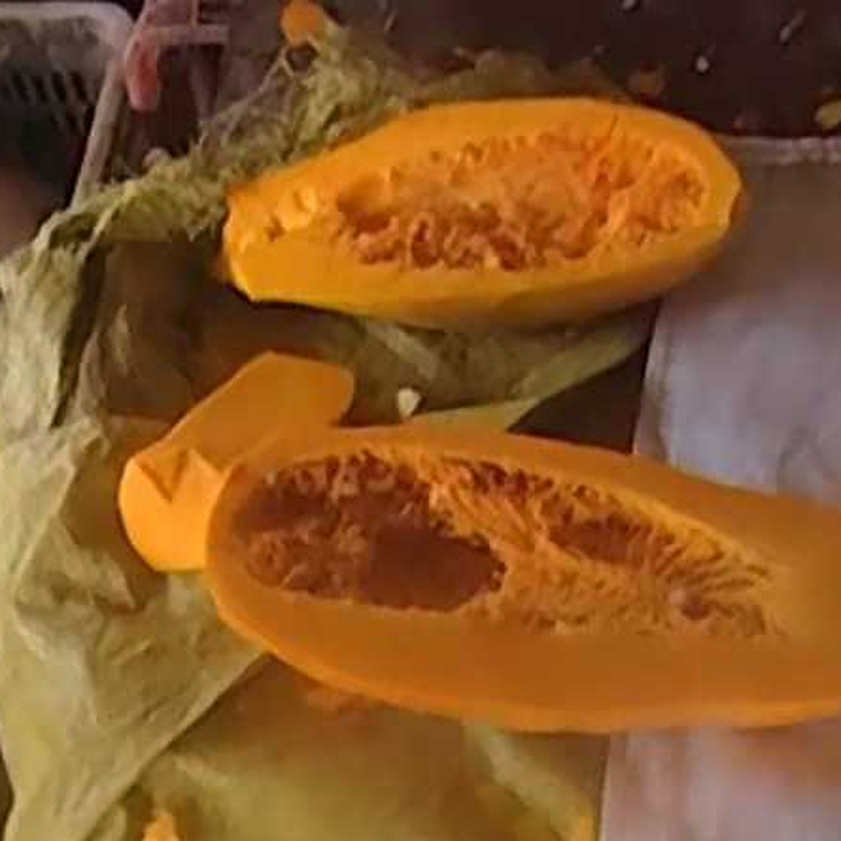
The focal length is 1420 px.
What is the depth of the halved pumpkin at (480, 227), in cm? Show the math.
Edge pixels: (223, 224), (741, 204)
Physical size: about 29.7 cm
Size in the image = sqrt((741 - 223)^2 + (224 - 204)^2) = 518 px
Distance = focal length * physical size / size in the image = 1420 * 29.7 / 518 = 81.4 cm
